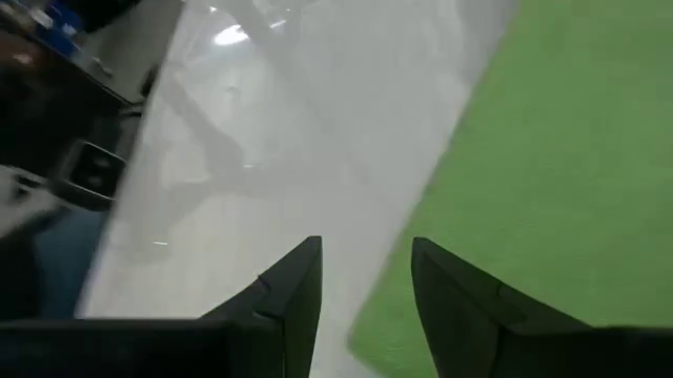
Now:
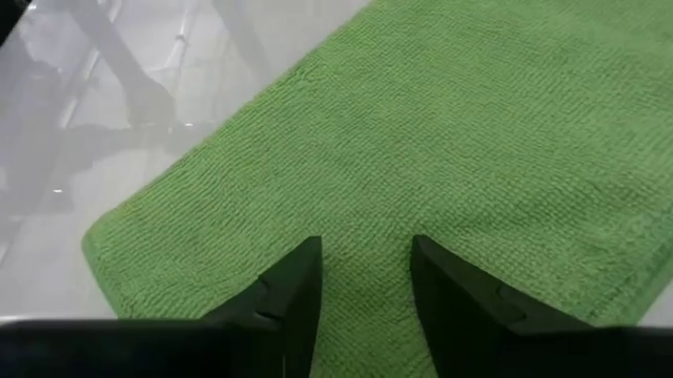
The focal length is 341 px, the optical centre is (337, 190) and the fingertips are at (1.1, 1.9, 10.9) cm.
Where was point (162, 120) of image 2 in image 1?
[234, 168]
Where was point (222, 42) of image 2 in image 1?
[269, 91]
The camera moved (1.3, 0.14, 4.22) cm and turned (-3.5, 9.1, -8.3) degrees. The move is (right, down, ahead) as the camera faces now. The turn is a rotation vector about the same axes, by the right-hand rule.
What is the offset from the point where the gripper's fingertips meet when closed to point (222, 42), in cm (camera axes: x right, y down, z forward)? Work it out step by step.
In image 1: (269, 91)
Lens distortion: small
With the camera's turn undone = (269, 91) rotated by (3.5, -9.1, 8.3) degrees = (226, 50)
Parallax in y = 50 − 42 = 8 px, too small to triangulate
Depth by eye ≈ 19.4 cm
Right of the camera = (x − centre x) × depth / focal length = (222 − 337) × 19.4 / 341 = -6.5 cm
Down from the camera = (y − centre y) × depth / focal length = (42 − 190) × 19.4 / 341 = -8.4 cm
From the fingertips = (right, down, depth) − fingertips = (-6.5, -8.4, 19.4) − (1.1, 1.9, 10.9) = (-7.6, -10.3, 8.5) cm
Would closing now pinch that exact spot? no
